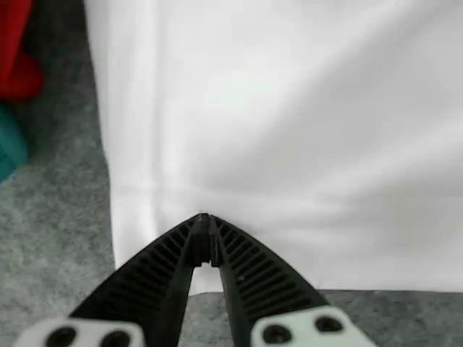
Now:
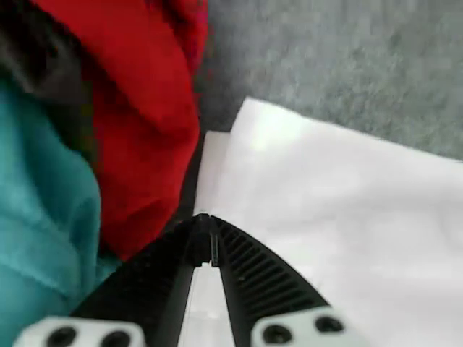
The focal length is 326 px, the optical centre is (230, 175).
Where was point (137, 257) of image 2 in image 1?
on the gripper
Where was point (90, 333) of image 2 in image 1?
on the gripper
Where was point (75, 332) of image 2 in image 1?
on the gripper
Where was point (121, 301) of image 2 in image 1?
on the gripper
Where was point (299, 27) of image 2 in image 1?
out of view
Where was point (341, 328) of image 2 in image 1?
on the gripper
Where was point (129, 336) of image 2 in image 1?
on the gripper
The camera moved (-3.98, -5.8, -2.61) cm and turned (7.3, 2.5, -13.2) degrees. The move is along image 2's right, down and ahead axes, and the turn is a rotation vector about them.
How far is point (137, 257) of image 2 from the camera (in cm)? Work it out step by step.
Same point in image 1: it moves with the camera, so can't triangulate
Depth by eye ≈ 10.6 cm
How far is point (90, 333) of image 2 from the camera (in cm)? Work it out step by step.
Same point in image 1: it moves with the camera, so can't triangulate
Depth by eye ≈ 7.0 cm
